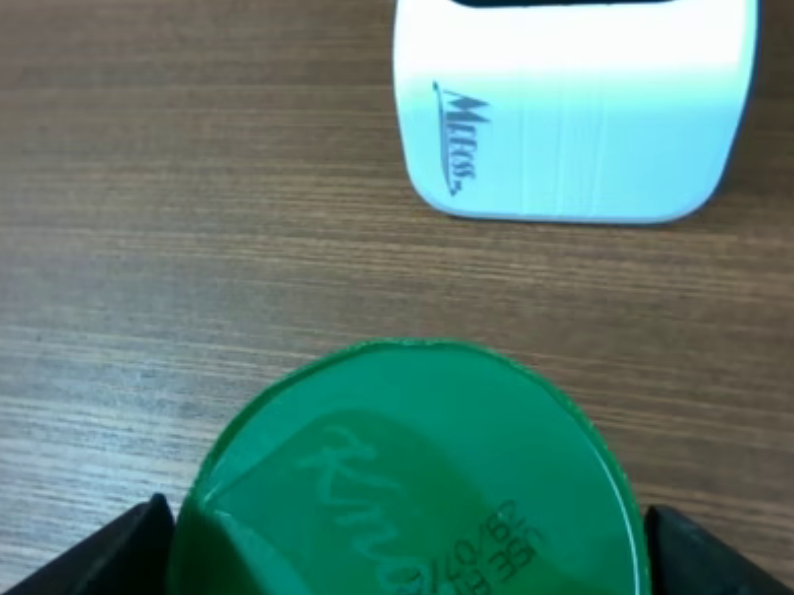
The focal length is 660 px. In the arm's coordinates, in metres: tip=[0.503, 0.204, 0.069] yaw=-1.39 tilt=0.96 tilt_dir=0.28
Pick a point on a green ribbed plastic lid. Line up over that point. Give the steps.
Green ribbed plastic lid: pixel (409, 522)
Going straight down, the gripper lands at: (404, 536)
Offset right in the image ≈ 0.002 m
Offset up in the image ≈ 0.001 m
Image right, in the arm's axes = (cos(yaw), sin(yaw)) = (cos(-1.39), sin(-1.39)) = (0.180, -0.984)
Image up, in the arm's axes = (-sin(yaw), cos(yaw)) = (0.984, 0.180)
Move = offset right * image right + offset up * image up = 0.002 * (0.180, -0.984) + 0.001 * (0.984, 0.180) = (0.001, -0.002) m
Target = tip + move = (0.503, 0.204) + (0.001, -0.002) = (0.504, 0.202) m
Distance to move = sqrt(0.001^2 + (-0.002)^2) = 0.002 m
Lined up before moving (within 0.02 m)? 0.002 < 0.02, so yes
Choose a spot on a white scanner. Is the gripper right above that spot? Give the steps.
White scanner: pixel (577, 31)
Going straight down, the gripper lands at: (404, 536)
Offset right in the image ≈ 0.040 m
Offset up in the image ≈ 0.122 m
Image right, in the arm's axes = (cos(yaw), sin(yaw)) = (cos(-1.39), sin(-1.39)) = (0.180, -0.984)
Image up, in the arm's axes = (-sin(yaw), cos(yaw)) = (0.984, 0.180)
Move = offset right * image right + offset up * image up = 0.040 * (0.180, -0.984) + 0.122 * (0.984, 0.180) = (0.127, -0.017) m
Target = tip + move = (0.503, 0.204) + (0.127, -0.017) = (0.630, 0.187) m
Distance to move = sqrt(0.127^2 + (-0.017)^2) = 0.128 m
Lined up (within 0.02 m)? 0.128 >= 0.02, so no
